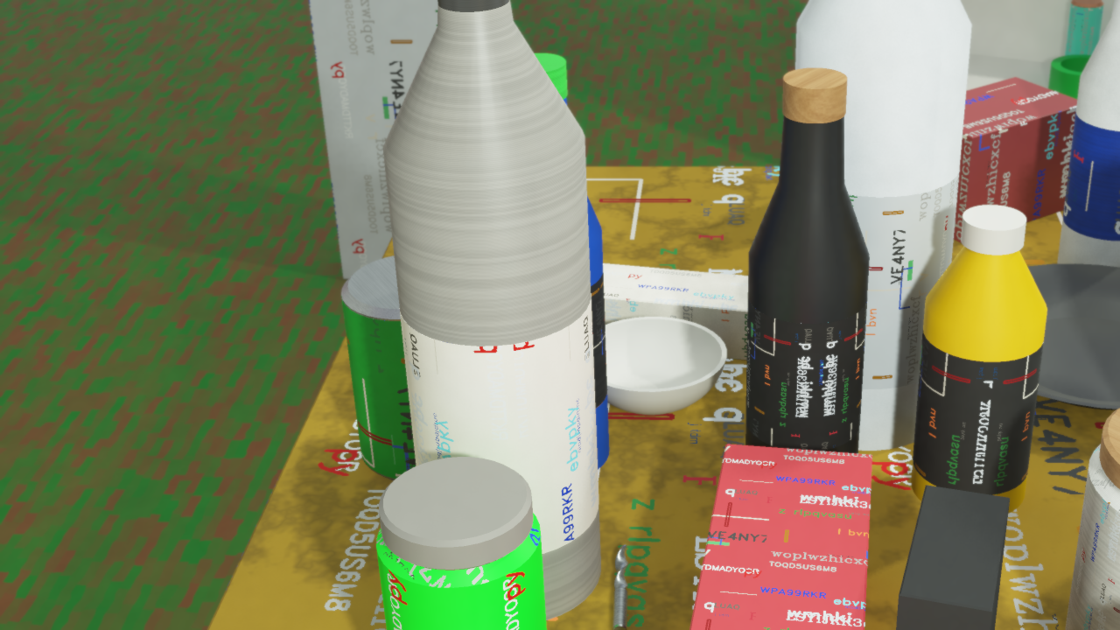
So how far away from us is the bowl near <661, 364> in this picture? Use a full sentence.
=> The range from the camera to the bowl near <661, 364> is 93.8 centimeters.
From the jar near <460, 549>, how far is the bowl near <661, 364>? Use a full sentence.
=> As the crow flies, the jar near <460, 549> to the bowl near <661, 364> is 35.0 centimeters.
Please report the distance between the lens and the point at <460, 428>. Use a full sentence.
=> The estimated depth of the point at <460, 428> from the camera is 68.8 centimeters.
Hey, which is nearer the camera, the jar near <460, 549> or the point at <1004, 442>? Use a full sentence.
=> Comparing the jar near <460, 549> and the point at <1004, 442>, the smaller distance from the camera belongs to the jar near <460, 549>.
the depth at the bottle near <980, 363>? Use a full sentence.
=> The depth at the bottle near <980, 363> is 75.3 centimeters.
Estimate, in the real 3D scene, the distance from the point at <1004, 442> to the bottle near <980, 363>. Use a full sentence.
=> The 3D distance between the point at <1004, 442> and the bottle near <980, 363> comes to 4.9 centimeters.
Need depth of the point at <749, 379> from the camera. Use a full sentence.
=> The camera is separated from the point at <749, 379> by 79.4 centimeters.
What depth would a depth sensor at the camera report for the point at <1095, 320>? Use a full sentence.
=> From where the picture was taken, the point at <1095, 320> is about 96.8 centimeters away.
